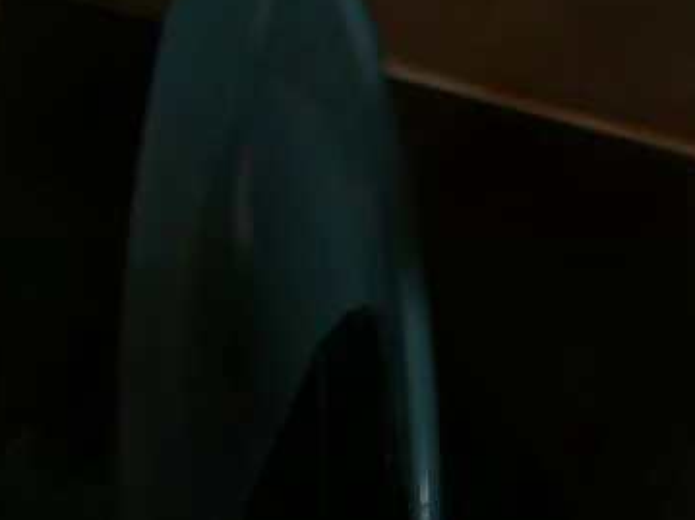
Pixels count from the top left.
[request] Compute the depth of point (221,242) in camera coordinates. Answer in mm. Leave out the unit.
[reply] 189
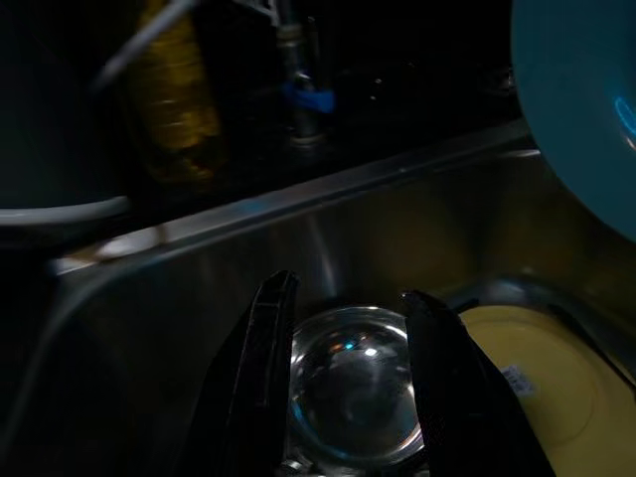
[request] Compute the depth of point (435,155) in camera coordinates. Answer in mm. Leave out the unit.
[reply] 396
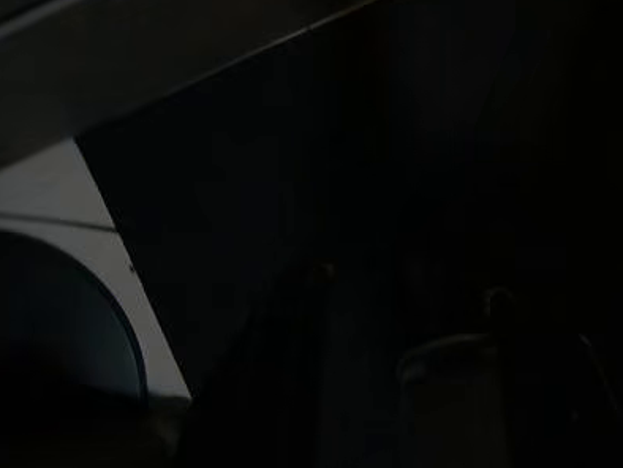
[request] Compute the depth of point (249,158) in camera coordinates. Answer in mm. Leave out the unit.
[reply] 629
